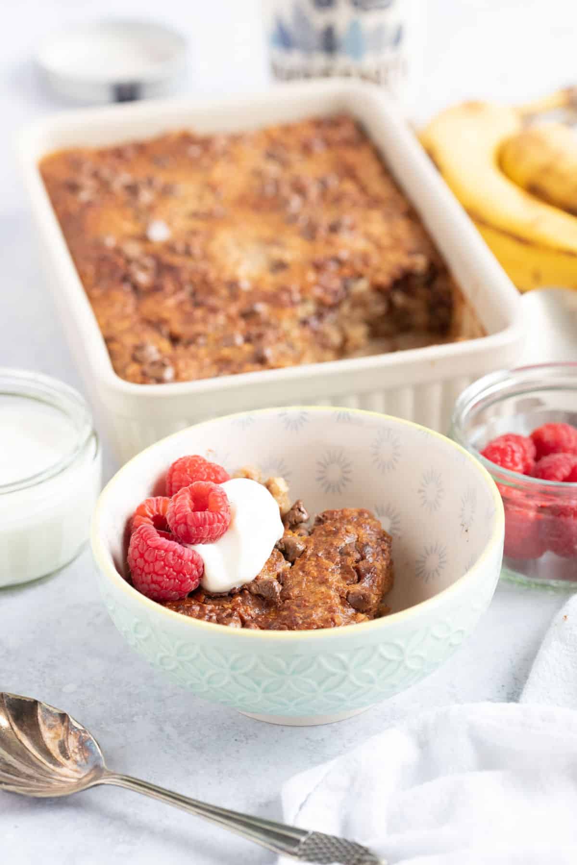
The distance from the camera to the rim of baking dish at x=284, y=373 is 669 millimetres.
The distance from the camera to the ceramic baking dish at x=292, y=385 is 672 millimetres.
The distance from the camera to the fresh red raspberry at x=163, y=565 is 578 millimetres.
